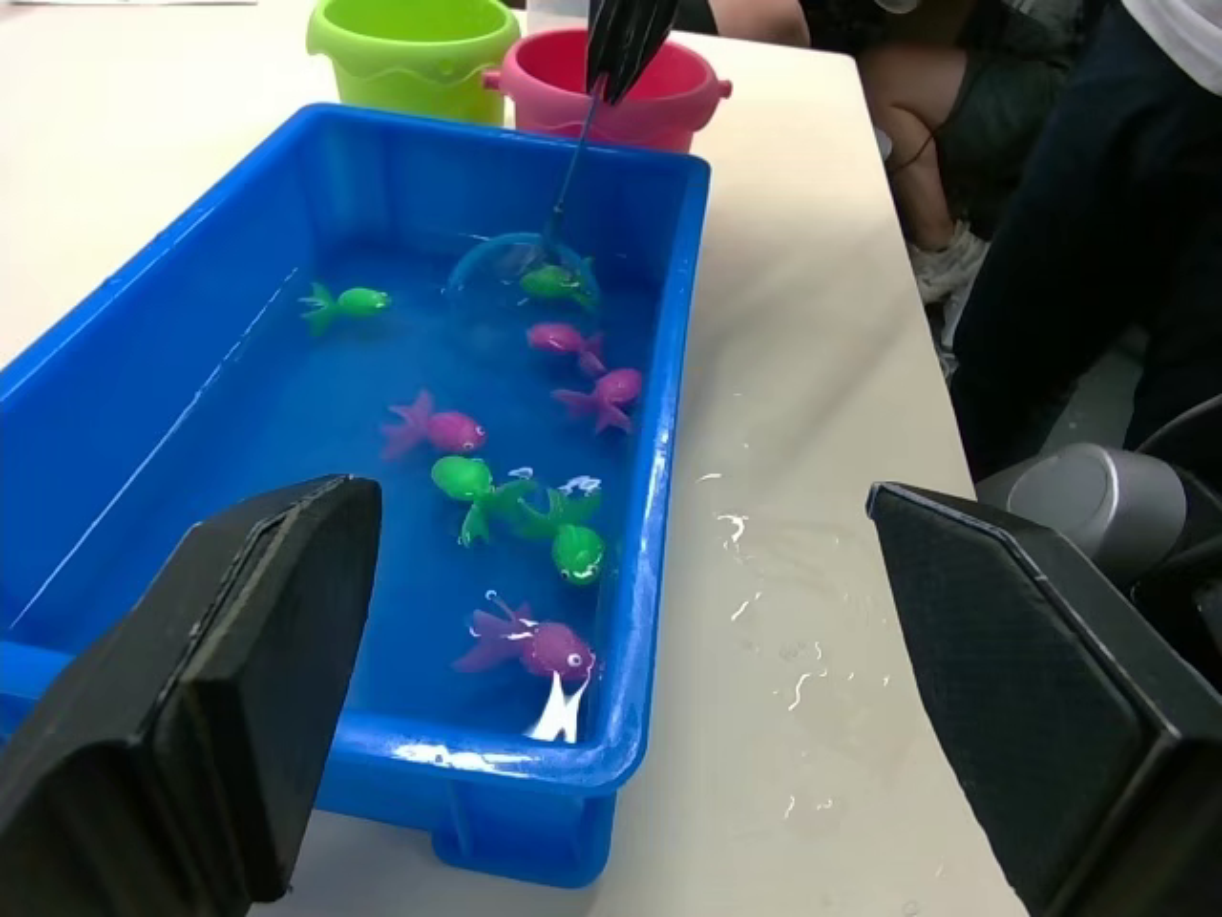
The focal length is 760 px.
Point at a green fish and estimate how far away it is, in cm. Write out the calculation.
Pixel: (358, 304)
Edges: (302, 314), (371, 288)
Size in pixels = sqrt((371 - 302)**2 + (314 - 288)**2) = 74 px
True size ~ 3.3 cm
Distance from the camera = focal length * true size / size in pixels = 760 * 3.3 / 74 = 33.9 cm
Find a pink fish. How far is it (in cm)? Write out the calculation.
Pixel: (451, 430)
Edges: (383, 427), (473, 418)
Size in pixels = sqrt((473 - 383)**2 + (427 - 418)**2) = 90 px
True size ~ 3.5 cm
Distance from the camera = focal length * true size / size in pixels = 760 * 3.5 / 90 = 29.6 cm
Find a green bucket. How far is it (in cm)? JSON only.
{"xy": [405, 56], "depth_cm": 40.5}
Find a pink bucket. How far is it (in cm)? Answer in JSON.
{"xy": [655, 115], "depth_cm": 37.3}
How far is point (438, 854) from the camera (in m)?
0.199
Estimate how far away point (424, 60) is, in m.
0.407
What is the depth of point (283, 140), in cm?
33.0
